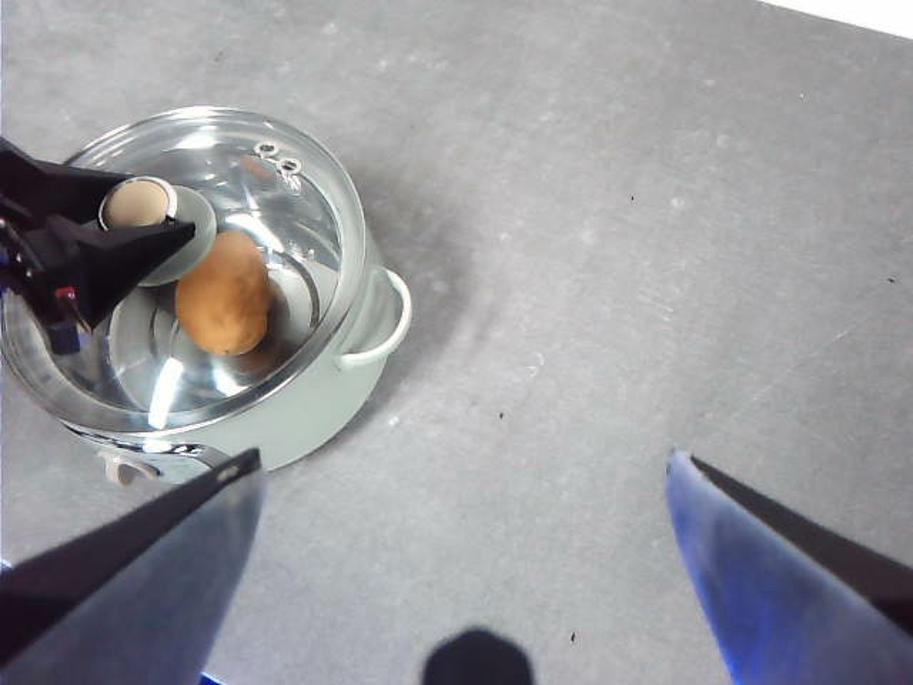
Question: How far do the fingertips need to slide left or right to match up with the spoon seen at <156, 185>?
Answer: Not found

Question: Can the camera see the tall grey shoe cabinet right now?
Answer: No

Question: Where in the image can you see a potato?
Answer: <223, 296>

